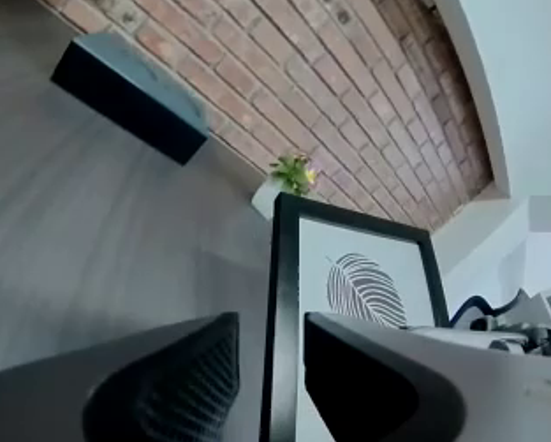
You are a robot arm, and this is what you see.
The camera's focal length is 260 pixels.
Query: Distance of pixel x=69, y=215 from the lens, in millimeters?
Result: 192 millimeters, roughly.
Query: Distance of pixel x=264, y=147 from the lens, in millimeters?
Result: 701 millimeters, roughly.
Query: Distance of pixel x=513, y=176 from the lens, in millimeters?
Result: 894 millimeters, roughly.
